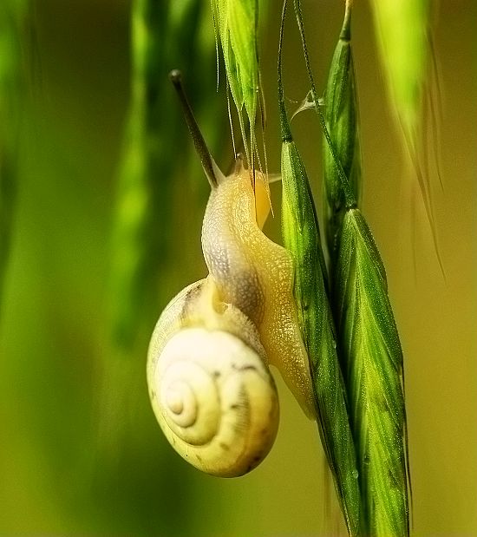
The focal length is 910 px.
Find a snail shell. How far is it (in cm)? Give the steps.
Location: (212, 386)
Edges: (184, 291), (238, 474)
Span in pixels = √((238 − 184)² + (474 − 291)²) = 191 px
Real span ≈ 1.1 cm
Depth = focal length × real span ÷ span in pixels = 910 × 1.1 ÷ 191 = 5.2 cm
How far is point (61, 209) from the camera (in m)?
0.069
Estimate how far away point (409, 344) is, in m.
0.059
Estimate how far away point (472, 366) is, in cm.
5.8
